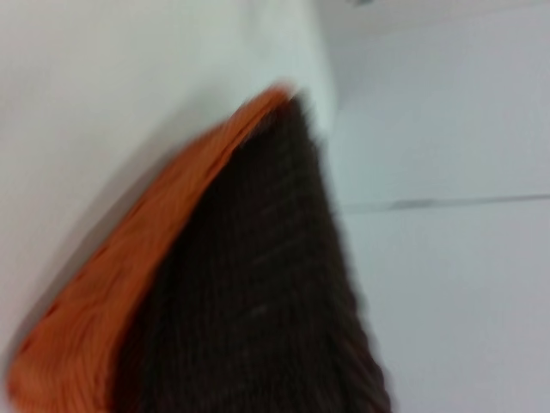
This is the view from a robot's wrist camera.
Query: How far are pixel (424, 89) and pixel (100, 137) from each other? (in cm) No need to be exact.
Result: Roughly 51 cm in a straight line.
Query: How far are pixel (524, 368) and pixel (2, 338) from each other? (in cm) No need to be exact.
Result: Roughly 56 cm in a straight line.
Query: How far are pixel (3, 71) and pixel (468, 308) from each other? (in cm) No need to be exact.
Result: Roughly 56 cm in a straight line.
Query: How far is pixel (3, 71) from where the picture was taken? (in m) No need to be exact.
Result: Maybe 0.28 m.
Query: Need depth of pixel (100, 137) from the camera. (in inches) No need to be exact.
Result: 13 in.
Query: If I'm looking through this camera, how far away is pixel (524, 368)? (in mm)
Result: Roughly 609 mm.
